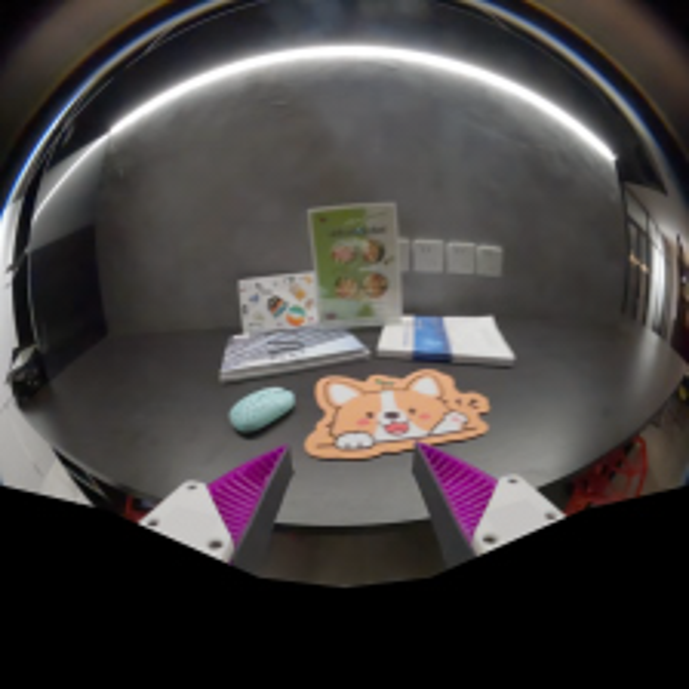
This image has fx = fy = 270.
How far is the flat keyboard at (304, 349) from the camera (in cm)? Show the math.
Real size ≈ 30.4 cm
Opposite edges: (223, 360), (360, 342)
Size in pixels = √((360 − 223)² + (360 − 342)²) = 138 px
Distance from the camera = focal length × real size ÷ size in pixels = 270 × 30.4 ÷ 138 = 59.5 cm
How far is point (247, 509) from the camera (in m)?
0.087
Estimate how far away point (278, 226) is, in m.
0.670
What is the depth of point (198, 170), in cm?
59.0
